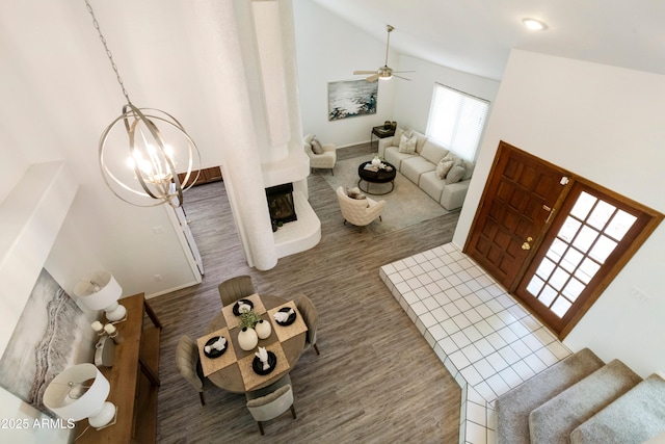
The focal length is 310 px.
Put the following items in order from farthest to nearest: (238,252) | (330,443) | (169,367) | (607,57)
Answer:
(238,252) > (169,367) > (330,443) > (607,57)

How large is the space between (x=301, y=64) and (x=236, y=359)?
7.25m

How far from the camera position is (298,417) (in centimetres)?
374

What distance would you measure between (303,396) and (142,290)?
317cm

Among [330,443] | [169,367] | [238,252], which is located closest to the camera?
[330,443]

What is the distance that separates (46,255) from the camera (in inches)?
109

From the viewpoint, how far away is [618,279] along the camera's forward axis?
3.43 m

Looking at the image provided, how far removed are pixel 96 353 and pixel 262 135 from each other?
363 centimetres

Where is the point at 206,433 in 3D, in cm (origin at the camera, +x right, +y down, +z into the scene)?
(-148, 248, 361)

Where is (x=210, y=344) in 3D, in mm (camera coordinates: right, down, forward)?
(-1452, 1458, 3658)

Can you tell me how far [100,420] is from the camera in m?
2.92

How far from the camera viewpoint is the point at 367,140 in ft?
32.8

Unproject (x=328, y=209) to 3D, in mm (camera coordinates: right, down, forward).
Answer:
(-83, -285, 7035)

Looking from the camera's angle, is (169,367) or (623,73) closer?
(623,73)

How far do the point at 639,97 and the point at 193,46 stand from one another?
4.72 metres

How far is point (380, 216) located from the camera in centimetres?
679

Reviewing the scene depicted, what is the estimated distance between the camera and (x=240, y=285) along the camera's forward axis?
14.3 feet

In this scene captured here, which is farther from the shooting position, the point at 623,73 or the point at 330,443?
the point at 330,443

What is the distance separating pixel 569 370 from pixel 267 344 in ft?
12.1

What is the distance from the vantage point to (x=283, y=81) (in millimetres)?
4523

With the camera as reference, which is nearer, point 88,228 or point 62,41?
point 62,41

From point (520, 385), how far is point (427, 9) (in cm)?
470

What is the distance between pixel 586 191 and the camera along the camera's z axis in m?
3.62
